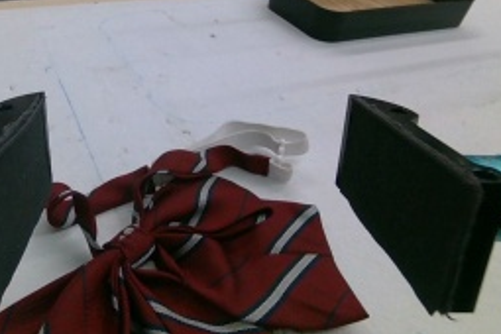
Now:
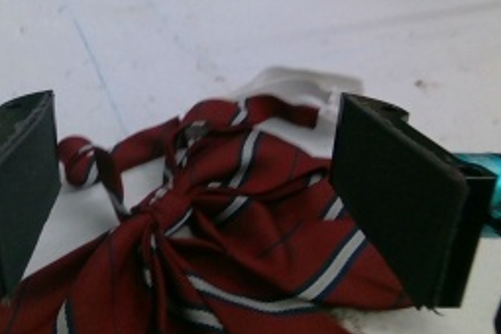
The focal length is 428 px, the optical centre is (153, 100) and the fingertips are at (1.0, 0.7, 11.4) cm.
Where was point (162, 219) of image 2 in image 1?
[129, 253]
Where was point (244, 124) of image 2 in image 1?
[203, 172]
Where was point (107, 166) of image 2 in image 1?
[83, 208]
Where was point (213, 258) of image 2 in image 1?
[172, 287]
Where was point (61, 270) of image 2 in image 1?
[41, 298]
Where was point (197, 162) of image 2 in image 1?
[161, 205]
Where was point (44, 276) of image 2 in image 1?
[25, 304]
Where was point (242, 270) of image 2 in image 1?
[197, 297]
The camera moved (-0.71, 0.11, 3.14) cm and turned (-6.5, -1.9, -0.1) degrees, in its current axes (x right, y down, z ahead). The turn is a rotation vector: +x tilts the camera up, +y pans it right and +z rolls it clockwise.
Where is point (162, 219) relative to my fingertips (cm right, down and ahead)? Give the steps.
Match in image 1: (129, 253)
Lens distortion: small
Without the rotation = (129, 253) rotated by (6.5, 1.9, 0.1) degrees = (144, 200)
Shift in y = 200 − 219 = -19 px
Pixels from centre = 200 − 100 = 100 px
Depth = (focal length × move down − pixels from centre × move ahead) ÷ shift = (428 × 0.11 − 100 × 3.14) ÷ (-19) = (47.08 − 314) ÷ (-19) = -266.92 ÷ (-19) = 14.0 cm
Right of the camera = (x − centre x) × depth ÷ focal length = (162 − 153) × 14.0 ÷ 428 = 0.3 cm
Down from the camera = (y − centre y) × depth ÷ focal length = (219 − 100) × 14.0 ÷ 428 = 3.9 cm
From the fingertips = (right, down, depth) − fingertips = (0.3, 3.9, 14.0) − (1.0, 0.7, 11.4) = (-0.7, 3.2, 2.6) cm
Would the fingertips close on that exact spot? no
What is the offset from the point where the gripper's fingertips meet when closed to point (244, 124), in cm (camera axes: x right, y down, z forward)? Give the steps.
Match in image 1: (203, 172)
Lens distortion: small
Without the rotation = (203, 172) rotated by (6.5, 1.9, 0.1) degrees = (217, 123)
Shift in x = 217 − 244 = -27 px
Pixels from centre = 217 − 153 = 64 px
Depth = (focal length × move right − pixels from centre × move ahead) ÷ shift = (428 × (-0.71) − 64 × 3.14) ÷ (-27) = (-303.88 − 200.96) ÷ (-27) = -504.84 ÷ (-27) = 18.7 cm
Right of the camera = (x − centre x) × depth ÷ focal length = (244 − 153) × 18.7 ÷ 428 = 4.0 cm
Down from the camera = (y − centre y) × depth ÷ focal length = (124 − 100) × 18.7 ÷ 428 = 1.0 cm
From the fingertips = (right, down, depth) − fingertips = (4.0, 1.0, 18.7) − (1.0, 0.7, 11.4) = (3.0, 0.3, 7.3) cm
Would the fingertips close on that exact spot? no
